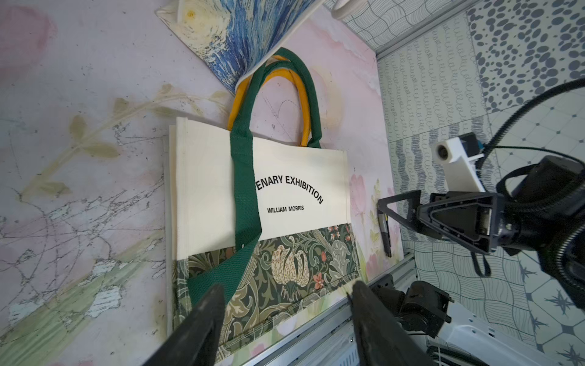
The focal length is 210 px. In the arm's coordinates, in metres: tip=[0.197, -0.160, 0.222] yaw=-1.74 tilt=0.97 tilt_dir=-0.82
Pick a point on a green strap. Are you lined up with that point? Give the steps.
Green strap: at (226, 273)
Spot straight below the gripper: (184, 260)
Offset right in the image ≈ 0.041 m
Offset up in the image ≈ -0.015 m
Image right, in the arm's axes = (cos(yaw), sin(yaw)) = (cos(-1.74), sin(-1.74)) = (-0.168, -0.986)
Image up, in the arm's axes = (-sin(yaw), cos(yaw)) = (0.986, -0.168)
Move = offset right * image right + offset up * image up = 0.041 * (-0.168, -0.986) + (-0.015) * (0.986, -0.168) = (-0.022, -0.038) m
Goal = tip + move = (0.197, -0.160) + (-0.022, -0.038) = (0.175, -0.198) m
Length of the move = sqrt((-0.022)^2 + (-0.038)^2) = 0.044 m
Lined up (within 0.02 m)? 0.044 >= 0.02, so no
